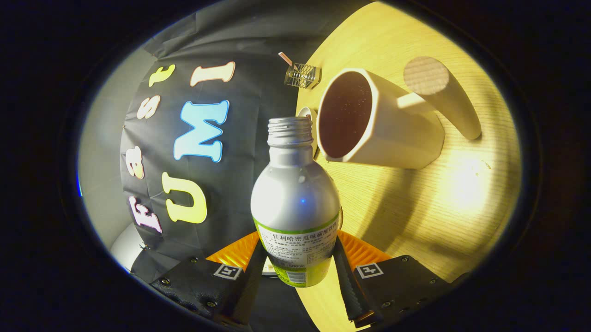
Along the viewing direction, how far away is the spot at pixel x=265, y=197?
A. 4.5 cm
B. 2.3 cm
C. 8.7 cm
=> C.
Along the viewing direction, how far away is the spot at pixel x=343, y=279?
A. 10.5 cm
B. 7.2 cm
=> B.
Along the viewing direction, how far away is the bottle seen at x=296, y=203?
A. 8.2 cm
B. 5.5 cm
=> A.
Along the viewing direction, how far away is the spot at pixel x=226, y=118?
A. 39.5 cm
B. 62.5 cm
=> B.
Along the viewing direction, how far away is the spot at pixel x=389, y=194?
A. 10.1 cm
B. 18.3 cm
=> B.
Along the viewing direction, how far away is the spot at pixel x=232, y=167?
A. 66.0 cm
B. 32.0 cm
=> A.
